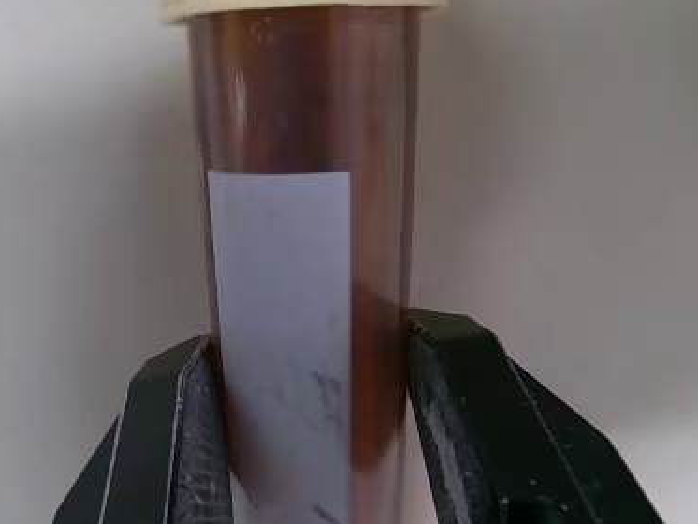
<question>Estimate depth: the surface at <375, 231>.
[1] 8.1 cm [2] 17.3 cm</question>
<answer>[1]</answer>
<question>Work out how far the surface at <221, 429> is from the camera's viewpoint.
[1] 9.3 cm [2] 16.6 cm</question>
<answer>[1]</answer>
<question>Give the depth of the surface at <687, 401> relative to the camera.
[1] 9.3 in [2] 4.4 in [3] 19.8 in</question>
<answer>[2]</answer>
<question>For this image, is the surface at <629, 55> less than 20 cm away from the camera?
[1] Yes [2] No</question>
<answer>[1]</answer>
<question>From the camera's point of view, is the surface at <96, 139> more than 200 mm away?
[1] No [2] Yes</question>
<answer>[1]</answer>
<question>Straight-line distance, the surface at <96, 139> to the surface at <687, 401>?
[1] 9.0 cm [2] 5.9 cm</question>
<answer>[1]</answer>
